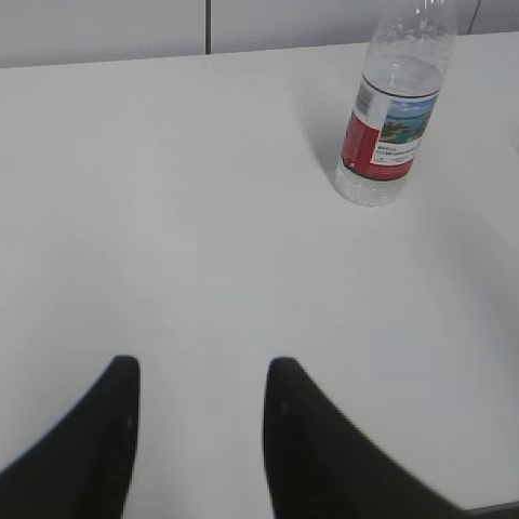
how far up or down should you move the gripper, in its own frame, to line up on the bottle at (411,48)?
Moving 6.7 cm up aligns it.
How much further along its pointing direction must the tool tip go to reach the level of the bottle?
Roughly 32.8 cm.
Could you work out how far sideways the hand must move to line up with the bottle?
Best guess: 15.5 cm right.
